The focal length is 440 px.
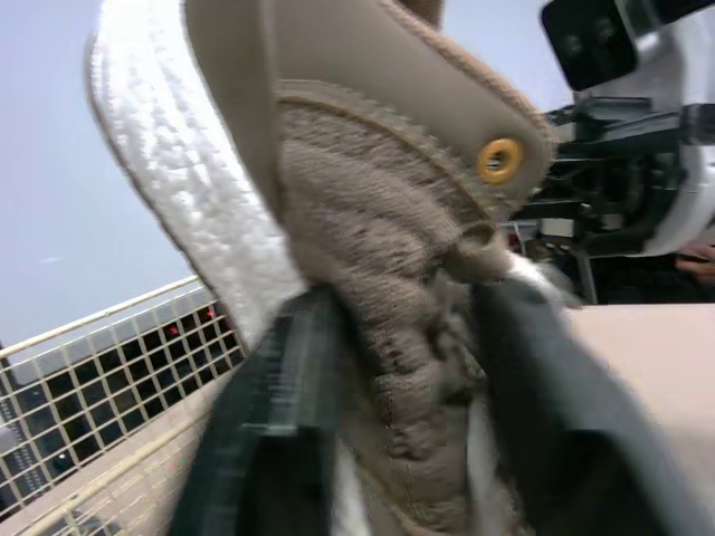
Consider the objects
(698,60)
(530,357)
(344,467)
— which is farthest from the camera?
(698,60)

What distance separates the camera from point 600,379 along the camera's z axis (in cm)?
6.1

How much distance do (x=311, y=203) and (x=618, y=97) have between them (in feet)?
0.448

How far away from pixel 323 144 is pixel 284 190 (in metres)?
0.012

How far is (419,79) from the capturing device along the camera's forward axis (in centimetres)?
7.8

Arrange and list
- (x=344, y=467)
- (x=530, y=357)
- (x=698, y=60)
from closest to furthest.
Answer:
1. (x=530, y=357)
2. (x=344, y=467)
3. (x=698, y=60)

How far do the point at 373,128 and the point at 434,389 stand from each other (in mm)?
50

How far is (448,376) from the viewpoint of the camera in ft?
0.286

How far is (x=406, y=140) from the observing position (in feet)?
0.259

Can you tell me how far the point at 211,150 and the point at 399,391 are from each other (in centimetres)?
6.6

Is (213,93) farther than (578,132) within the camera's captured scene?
No

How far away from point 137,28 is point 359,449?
10.8 centimetres

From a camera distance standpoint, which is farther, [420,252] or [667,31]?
[667,31]

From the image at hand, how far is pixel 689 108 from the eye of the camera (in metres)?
0.143

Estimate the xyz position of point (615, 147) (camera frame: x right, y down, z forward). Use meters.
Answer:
(0.087, -0.039, 0.148)

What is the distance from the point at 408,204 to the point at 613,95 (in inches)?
5.03

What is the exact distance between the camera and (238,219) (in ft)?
0.327

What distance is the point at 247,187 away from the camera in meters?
0.097

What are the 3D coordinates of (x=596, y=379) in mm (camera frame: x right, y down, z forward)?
(33, 16, 61)

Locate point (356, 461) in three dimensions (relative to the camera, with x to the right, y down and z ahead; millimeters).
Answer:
(-1, 42, 92)

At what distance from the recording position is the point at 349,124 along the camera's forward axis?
3.13 inches

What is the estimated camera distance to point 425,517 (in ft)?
0.293

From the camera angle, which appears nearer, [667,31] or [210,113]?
[210,113]
